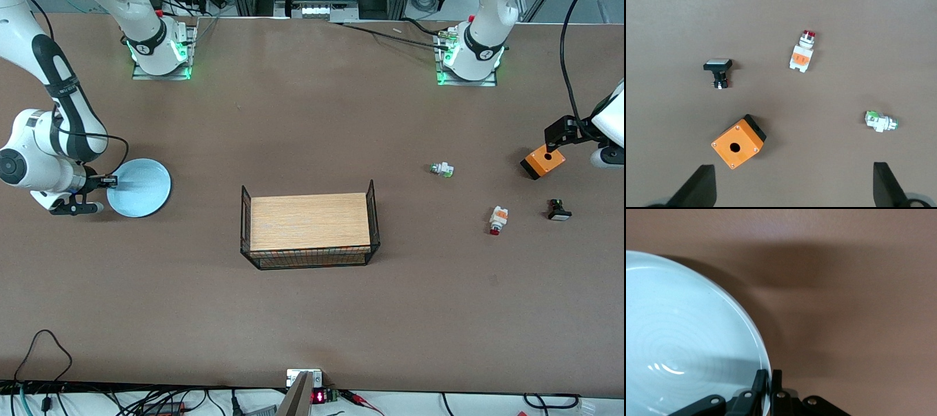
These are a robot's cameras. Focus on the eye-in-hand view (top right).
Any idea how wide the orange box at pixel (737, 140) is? It measures about 3.8in.
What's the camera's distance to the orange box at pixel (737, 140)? Estimated at 21.2in.
